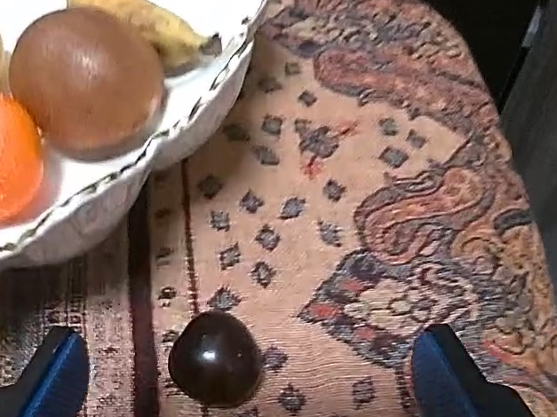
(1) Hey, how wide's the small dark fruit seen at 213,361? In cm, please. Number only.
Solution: 2.8
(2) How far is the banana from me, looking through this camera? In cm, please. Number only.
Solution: 21.7
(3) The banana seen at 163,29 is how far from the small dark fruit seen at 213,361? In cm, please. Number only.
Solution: 13.4
